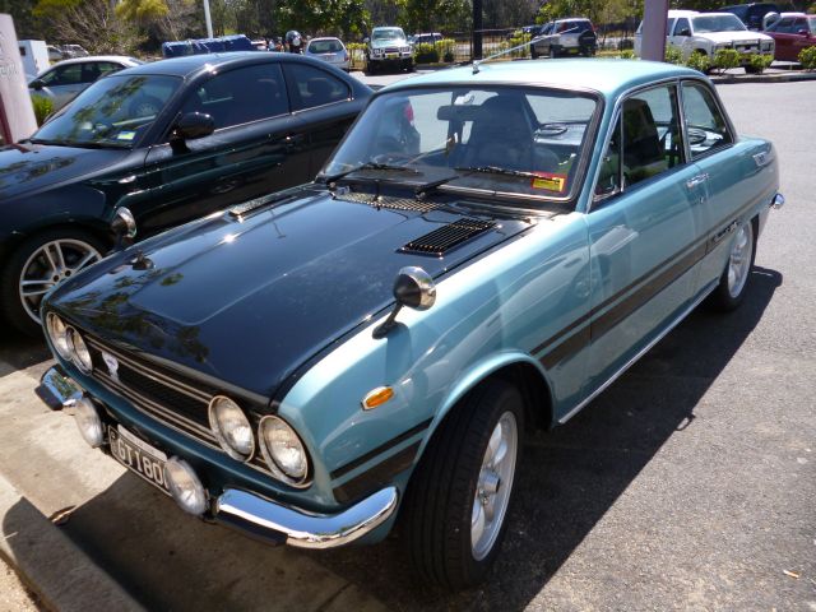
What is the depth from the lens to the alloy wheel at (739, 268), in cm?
349.7
